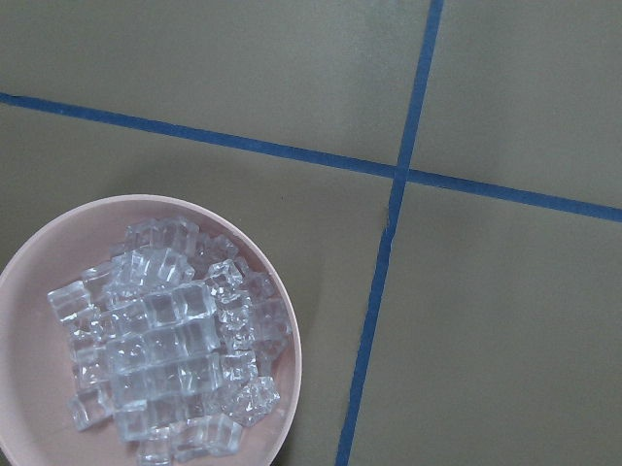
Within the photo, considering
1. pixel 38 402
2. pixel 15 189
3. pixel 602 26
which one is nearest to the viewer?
pixel 38 402

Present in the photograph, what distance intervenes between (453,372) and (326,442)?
114 mm

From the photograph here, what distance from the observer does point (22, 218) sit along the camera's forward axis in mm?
382

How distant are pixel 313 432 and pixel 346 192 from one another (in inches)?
7.59

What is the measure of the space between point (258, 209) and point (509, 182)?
20.1cm

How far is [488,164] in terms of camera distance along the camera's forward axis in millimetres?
354

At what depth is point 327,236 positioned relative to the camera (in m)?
0.361

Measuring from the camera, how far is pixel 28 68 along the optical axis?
38.6cm

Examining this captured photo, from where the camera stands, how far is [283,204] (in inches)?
14.37

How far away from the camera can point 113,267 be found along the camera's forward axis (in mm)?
312

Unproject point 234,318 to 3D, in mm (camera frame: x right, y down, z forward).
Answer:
(-53, 60, 309)

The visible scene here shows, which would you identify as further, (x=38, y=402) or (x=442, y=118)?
(x=442, y=118)

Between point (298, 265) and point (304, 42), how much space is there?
7.21 inches

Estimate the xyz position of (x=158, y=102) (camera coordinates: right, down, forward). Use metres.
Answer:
(-0.128, -0.108, 0.376)

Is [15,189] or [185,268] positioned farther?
[15,189]

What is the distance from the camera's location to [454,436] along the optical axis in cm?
34.9

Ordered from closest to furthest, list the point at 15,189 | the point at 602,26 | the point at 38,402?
the point at 38,402, the point at 602,26, the point at 15,189

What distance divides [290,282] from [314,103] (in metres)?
0.147

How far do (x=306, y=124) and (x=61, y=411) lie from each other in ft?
0.921

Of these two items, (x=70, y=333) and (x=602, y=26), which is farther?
(x=602, y=26)

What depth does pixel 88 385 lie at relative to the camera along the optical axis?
12.75 inches

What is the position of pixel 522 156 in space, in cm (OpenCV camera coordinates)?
(16.5, -5.9, 35.3)

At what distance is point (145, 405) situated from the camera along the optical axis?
31.0 centimetres
